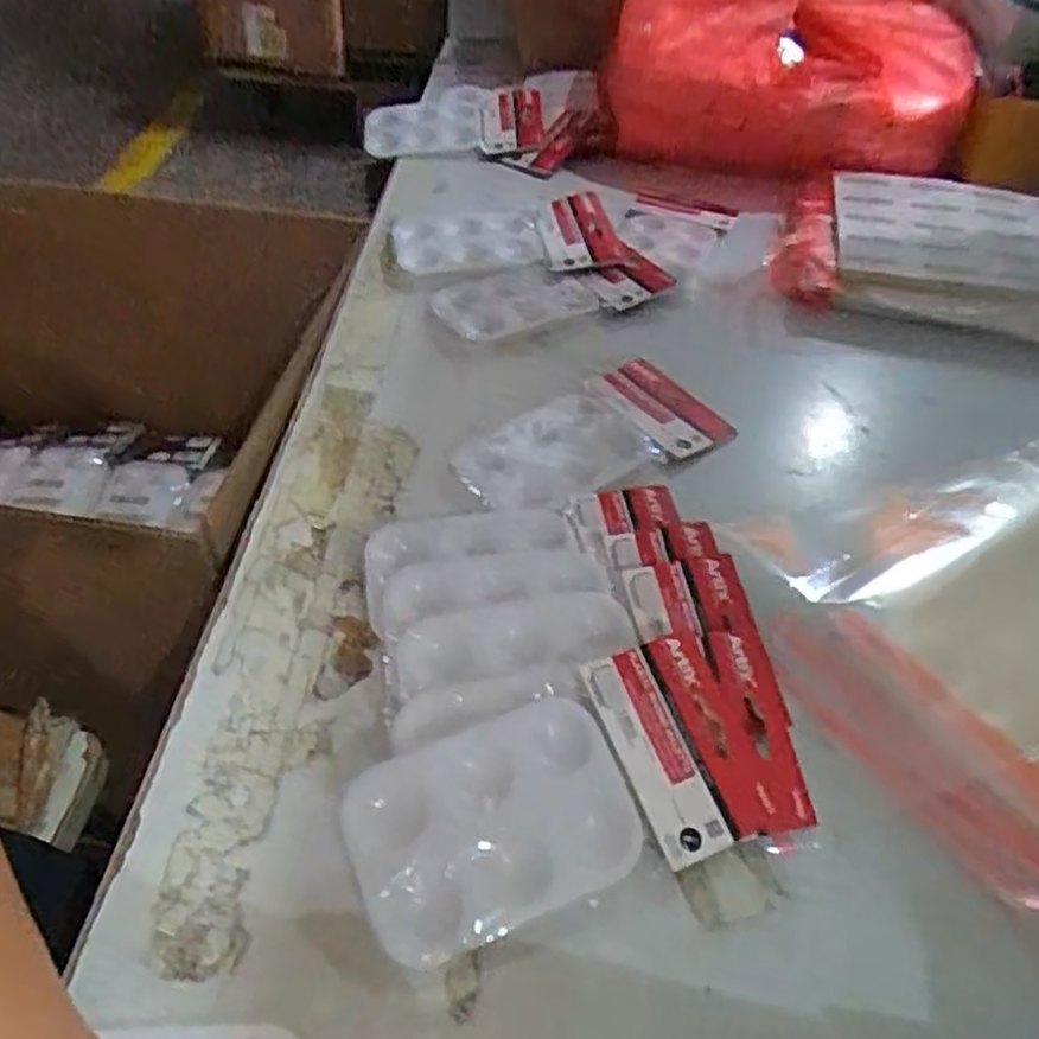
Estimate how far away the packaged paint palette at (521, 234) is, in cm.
76.0
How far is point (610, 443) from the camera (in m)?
0.589
